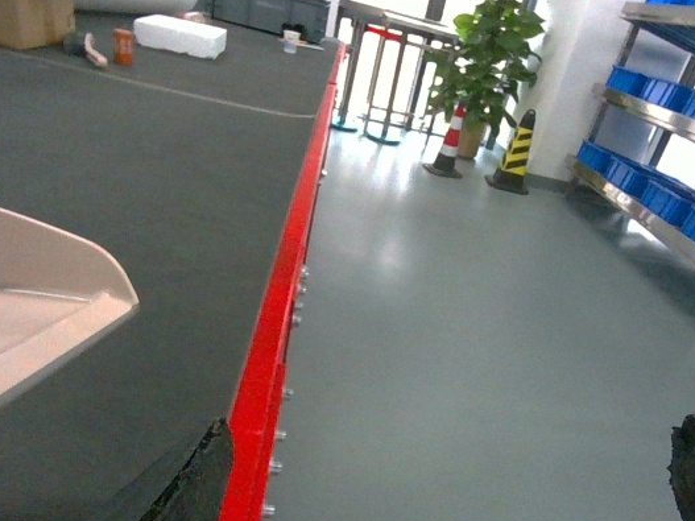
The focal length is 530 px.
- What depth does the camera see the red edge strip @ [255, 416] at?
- ~446 millimetres
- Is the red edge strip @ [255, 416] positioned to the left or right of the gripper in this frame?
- left
